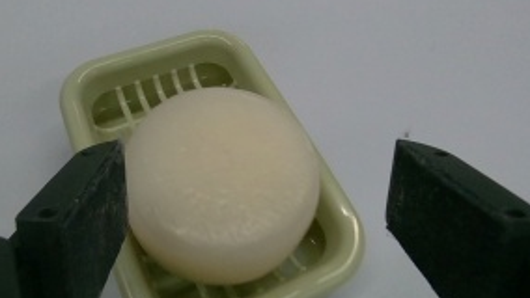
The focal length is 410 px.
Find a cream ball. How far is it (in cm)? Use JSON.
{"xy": [221, 155], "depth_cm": 13.1}
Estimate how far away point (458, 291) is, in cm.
7.7
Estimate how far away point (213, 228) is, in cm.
12.1
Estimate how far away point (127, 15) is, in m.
0.231
